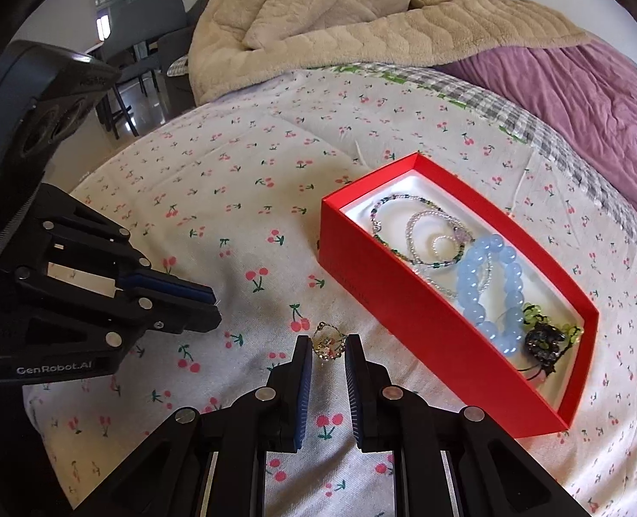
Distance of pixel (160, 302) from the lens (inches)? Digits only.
4.2
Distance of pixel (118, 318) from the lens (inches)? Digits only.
3.2
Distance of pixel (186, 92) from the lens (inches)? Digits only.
30.5
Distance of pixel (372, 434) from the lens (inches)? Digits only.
2.4
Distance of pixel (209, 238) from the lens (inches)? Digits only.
7.2
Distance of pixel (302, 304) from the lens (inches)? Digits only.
6.3
